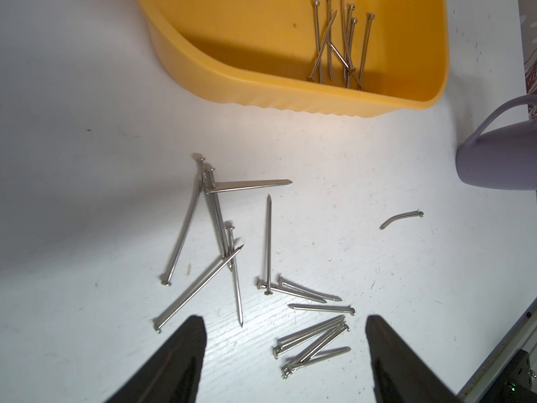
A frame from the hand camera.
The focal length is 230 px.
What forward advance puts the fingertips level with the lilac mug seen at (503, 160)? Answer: Estimated 202 millimetres.
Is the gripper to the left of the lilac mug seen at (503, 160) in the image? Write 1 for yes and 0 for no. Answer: 1
